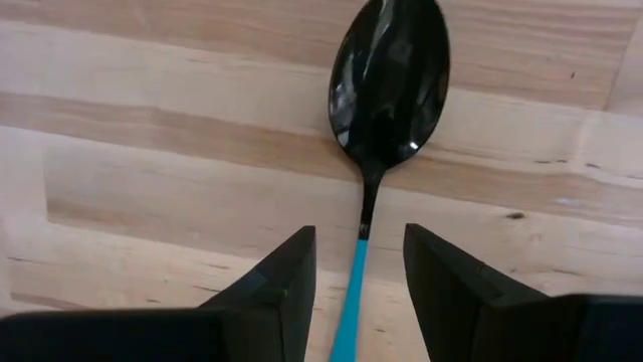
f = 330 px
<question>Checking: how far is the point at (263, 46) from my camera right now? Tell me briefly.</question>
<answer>The point at (263, 46) has a depth from the camera of 5.1 inches.</answer>
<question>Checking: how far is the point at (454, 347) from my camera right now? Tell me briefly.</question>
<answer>The point at (454, 347) has a depth from the camera of 2.7 inches.</answer>
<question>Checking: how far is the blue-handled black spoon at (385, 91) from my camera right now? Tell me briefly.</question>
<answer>The blue-handled black spoon at (385, 91) has a depth from the camera of 4.4 inches.</answer>
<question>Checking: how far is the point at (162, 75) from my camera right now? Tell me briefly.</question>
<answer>The point at (162, 75) has a depth from the camera of 5.3 inches.</answer>
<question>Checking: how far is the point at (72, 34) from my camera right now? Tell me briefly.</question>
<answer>The point at (72, 34) has a depth from the camera of 5.2 inches.</answer>
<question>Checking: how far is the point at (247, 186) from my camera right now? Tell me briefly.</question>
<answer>The point at (247, 186) has a depth from the camera of 5.7 inches.</answer>
